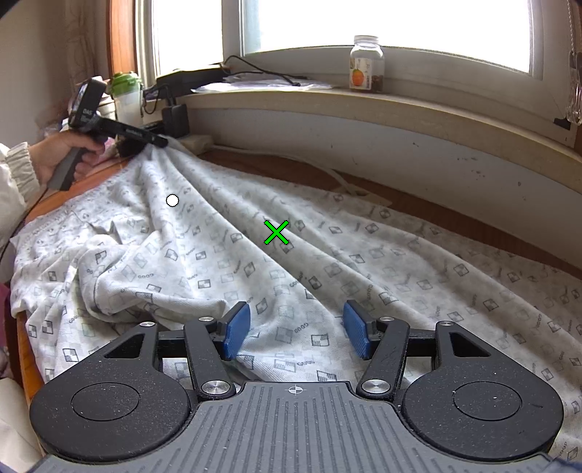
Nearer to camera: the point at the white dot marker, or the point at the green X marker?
It looks like the point at the green X marker is nearer.
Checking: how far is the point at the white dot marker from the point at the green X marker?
Estimated: 13.9 centimeters.
